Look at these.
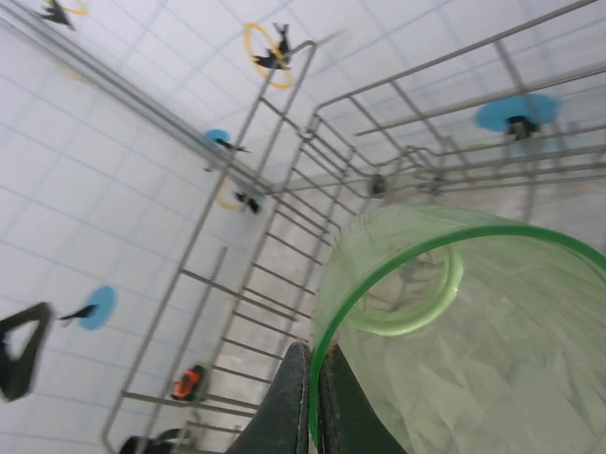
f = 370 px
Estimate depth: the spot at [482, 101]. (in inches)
16.6 inches.

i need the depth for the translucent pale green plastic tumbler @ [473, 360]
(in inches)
5.1 inches.

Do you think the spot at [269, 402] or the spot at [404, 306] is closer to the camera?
The spot at [269, 402].

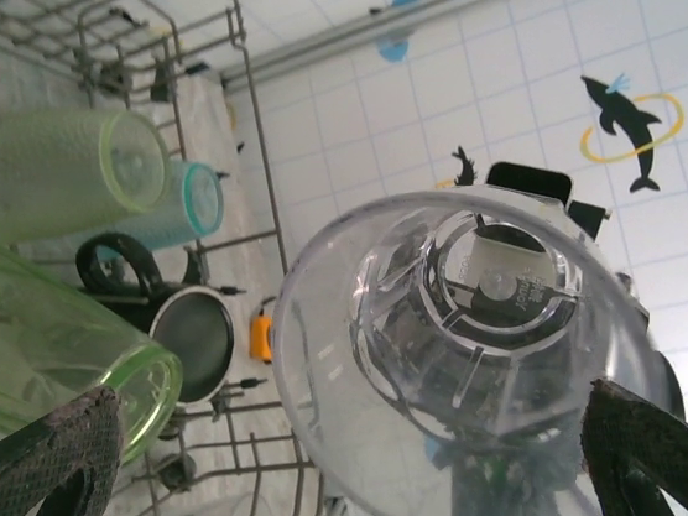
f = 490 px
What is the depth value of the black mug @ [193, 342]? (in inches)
12.7 inches.

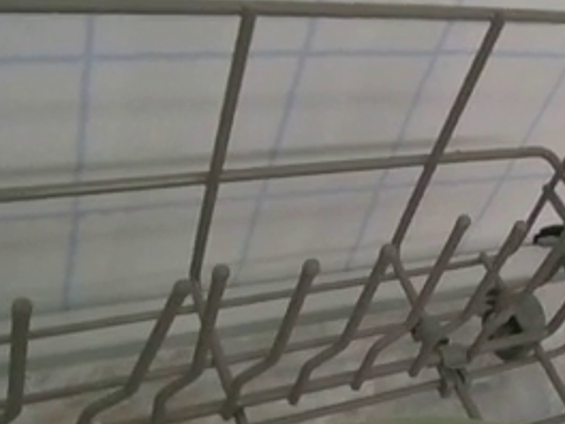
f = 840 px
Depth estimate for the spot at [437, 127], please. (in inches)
15.1 inches.

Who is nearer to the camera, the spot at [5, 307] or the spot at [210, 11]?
The spot at [210, 11].

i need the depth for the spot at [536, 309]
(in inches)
14.1 inches.

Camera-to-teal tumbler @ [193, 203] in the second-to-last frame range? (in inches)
13.3 inches.

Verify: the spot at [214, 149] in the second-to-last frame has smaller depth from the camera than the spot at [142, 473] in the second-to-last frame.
No.

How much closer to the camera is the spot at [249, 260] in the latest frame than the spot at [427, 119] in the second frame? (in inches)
13.5 inches.

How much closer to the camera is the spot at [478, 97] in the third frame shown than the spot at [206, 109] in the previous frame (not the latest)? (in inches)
11.9 inches.

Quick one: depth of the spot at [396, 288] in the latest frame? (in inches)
15.0 inches.

